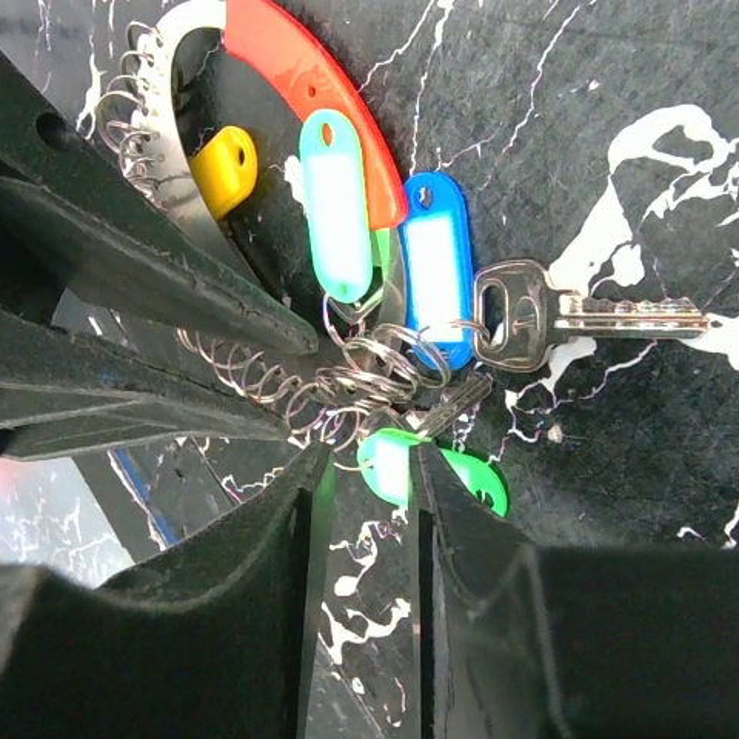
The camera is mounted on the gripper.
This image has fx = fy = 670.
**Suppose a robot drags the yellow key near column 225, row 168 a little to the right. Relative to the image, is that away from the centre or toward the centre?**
toward the centre

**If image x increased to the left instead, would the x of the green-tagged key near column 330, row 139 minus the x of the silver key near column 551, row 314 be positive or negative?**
positive

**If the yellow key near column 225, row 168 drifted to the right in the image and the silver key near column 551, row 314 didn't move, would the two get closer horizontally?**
yes

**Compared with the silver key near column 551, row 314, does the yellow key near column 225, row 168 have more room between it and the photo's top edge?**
no

